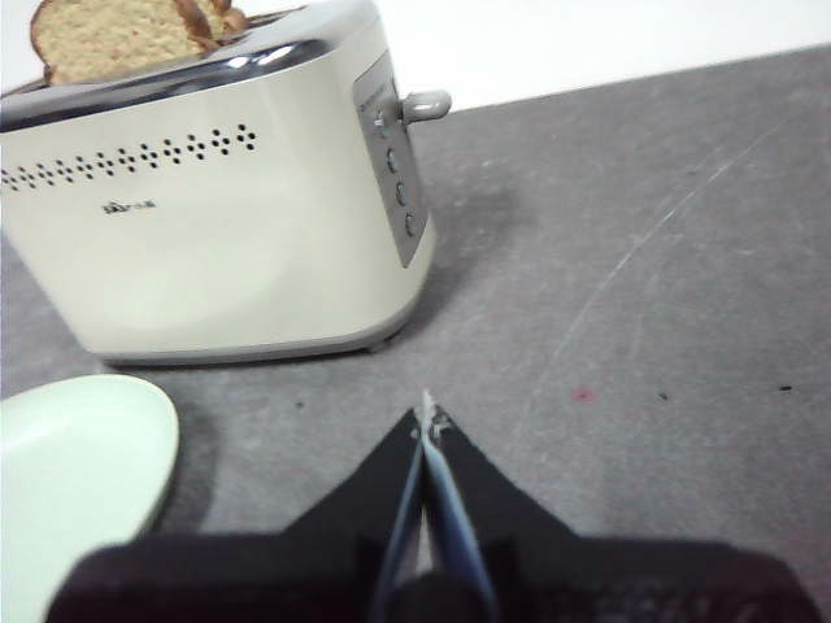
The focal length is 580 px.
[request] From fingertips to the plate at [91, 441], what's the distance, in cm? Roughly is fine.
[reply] 29
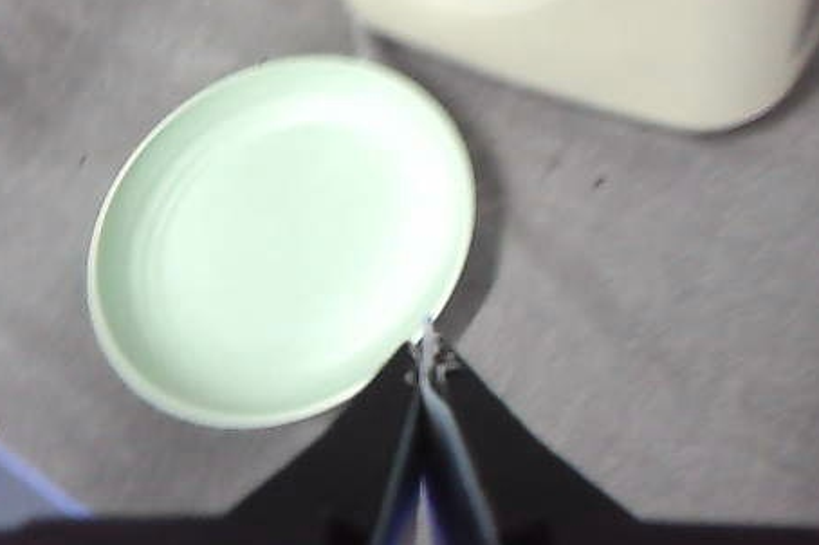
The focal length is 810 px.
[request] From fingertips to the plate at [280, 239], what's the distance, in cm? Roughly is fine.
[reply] 29
